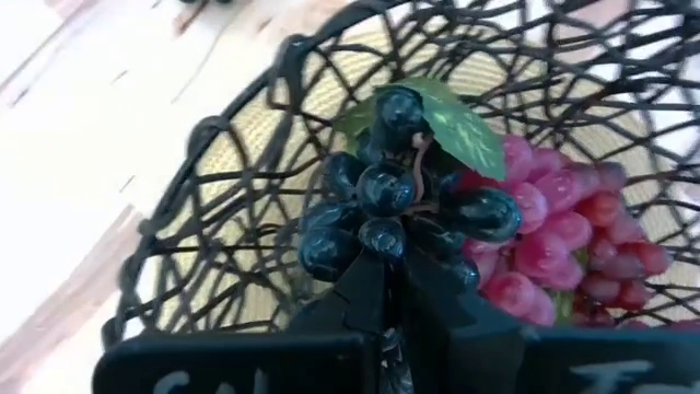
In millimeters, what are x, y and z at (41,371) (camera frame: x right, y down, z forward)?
(-188, 103, 212)

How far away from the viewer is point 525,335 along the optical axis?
0.037 metres

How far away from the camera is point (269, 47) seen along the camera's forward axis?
22.6 centimetres

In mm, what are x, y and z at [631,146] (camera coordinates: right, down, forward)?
(154, -30, 194)

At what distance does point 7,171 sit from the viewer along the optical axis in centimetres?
21.0

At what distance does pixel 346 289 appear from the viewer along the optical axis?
0.075 meters

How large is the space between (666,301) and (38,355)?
37.9 cm

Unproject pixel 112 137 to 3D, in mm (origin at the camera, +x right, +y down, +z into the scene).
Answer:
(-149, -39, 216)

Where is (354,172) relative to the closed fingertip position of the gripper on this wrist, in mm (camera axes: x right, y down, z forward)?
(-10, -29, 10)

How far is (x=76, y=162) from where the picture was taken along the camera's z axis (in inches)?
8.43

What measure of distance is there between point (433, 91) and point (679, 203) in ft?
0.581

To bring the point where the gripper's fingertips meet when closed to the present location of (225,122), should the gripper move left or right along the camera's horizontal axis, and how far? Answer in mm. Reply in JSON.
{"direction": "left", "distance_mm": 50}

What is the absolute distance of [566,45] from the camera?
15.7 centimetres

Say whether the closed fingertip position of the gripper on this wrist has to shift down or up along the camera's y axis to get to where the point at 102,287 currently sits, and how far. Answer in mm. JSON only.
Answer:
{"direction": "down", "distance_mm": 34}

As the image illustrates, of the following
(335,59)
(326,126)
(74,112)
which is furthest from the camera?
(74,112)

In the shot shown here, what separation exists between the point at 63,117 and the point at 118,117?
32 millimetres

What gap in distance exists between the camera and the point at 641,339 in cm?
3.5

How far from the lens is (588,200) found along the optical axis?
0.549 ft

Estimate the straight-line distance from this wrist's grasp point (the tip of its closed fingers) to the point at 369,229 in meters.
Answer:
0.016

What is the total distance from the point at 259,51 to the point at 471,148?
0.558 feet

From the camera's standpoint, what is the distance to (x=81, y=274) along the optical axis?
8.43 inches

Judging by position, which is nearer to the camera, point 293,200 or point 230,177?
point 230,177

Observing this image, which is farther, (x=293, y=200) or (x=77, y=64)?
(x=77, y=64)

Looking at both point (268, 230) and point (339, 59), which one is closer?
point (339, 59)

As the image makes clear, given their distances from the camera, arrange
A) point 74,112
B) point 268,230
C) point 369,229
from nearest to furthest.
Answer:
point 369,229
point 268,230
point 74,112

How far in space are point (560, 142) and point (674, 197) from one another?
0.067m

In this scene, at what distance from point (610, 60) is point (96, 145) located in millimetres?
282
